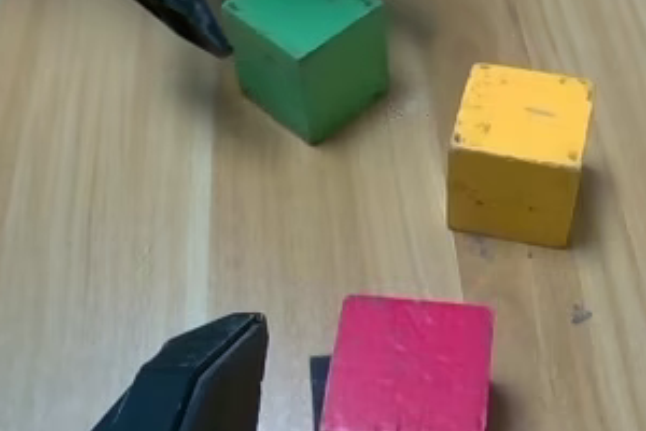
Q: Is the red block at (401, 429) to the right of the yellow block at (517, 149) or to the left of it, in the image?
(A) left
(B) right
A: (A)
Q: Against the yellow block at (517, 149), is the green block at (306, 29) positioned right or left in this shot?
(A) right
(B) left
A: (B)
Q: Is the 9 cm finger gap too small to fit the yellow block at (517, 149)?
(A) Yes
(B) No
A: (B)
